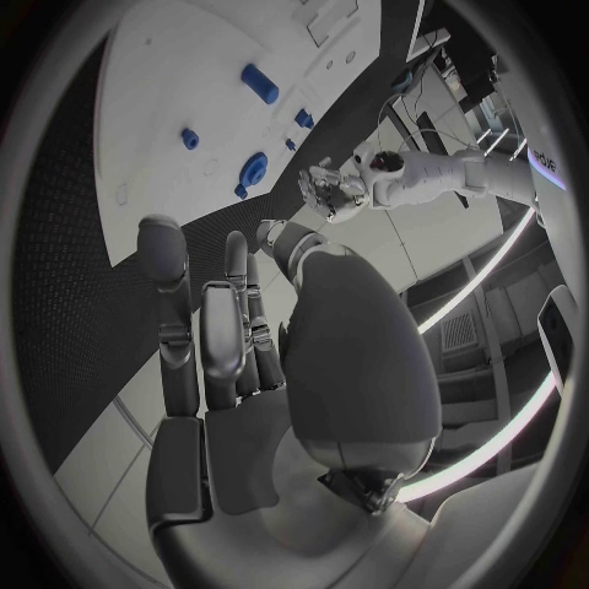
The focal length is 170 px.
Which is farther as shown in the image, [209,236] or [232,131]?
[209,236]

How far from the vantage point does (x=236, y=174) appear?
0.853 feet

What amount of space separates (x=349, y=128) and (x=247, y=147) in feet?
1.742

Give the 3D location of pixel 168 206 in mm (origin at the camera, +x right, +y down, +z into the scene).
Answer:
(-167, -95, 180)

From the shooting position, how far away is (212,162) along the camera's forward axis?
7.45 inches

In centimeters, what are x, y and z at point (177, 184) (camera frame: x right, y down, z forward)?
(-14.4, -11.1, 16.5)

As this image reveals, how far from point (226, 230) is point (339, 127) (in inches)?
18.04

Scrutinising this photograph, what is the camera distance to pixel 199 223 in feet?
0.965

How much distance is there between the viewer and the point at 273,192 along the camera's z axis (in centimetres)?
49.9

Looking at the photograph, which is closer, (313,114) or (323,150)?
(313,114)

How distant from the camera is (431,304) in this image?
1.786 meters

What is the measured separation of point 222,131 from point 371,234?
4.674 ft

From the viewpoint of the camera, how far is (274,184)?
45.9 centimetres

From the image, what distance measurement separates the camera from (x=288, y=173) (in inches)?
18.68

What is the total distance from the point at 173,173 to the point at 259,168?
6.50 inches

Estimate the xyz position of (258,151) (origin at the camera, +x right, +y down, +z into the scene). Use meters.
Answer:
(-0.057, -0.203, 0.251)

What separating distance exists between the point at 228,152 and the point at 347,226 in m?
1.327

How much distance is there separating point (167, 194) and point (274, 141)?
0.667ft

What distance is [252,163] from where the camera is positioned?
0.253m

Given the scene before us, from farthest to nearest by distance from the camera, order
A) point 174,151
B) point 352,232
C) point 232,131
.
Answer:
point 352,232
point 232,131
point 174,151

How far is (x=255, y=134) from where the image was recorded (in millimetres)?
207

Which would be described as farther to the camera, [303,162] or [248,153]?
[303,162]

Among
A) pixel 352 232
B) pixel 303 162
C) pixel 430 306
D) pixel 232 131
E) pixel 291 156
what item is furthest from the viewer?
pixel 430 306
